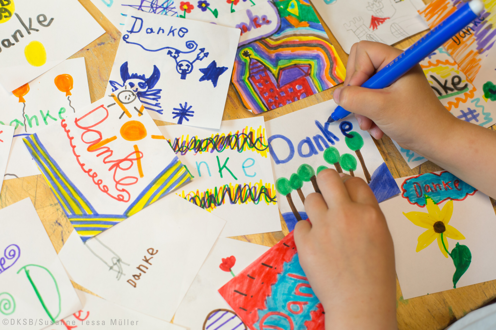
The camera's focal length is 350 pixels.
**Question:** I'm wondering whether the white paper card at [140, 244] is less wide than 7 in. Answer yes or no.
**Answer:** yes

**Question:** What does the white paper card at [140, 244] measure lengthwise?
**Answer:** About 5.6 in.

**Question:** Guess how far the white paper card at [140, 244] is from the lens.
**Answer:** Somewhere near 12.1 in.

